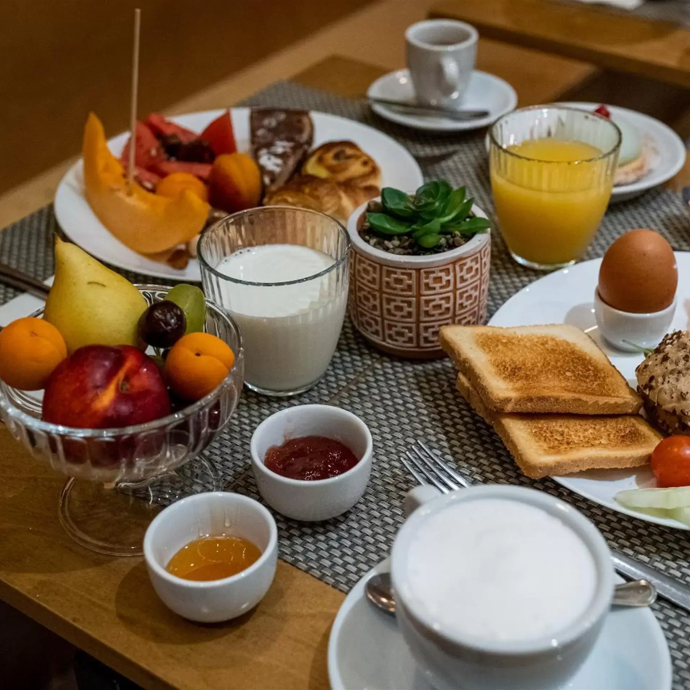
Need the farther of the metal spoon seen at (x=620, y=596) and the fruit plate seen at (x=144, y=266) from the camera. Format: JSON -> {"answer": "fruit plate"}
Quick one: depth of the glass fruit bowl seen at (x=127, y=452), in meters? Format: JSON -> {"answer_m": 0.622}
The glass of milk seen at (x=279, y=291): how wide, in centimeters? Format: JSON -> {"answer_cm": 7.6}
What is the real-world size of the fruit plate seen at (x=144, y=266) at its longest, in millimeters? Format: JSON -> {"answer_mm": 230}
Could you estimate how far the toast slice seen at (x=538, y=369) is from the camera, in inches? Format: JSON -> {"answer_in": 28.8}
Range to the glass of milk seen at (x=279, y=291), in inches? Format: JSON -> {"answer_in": 28.7}
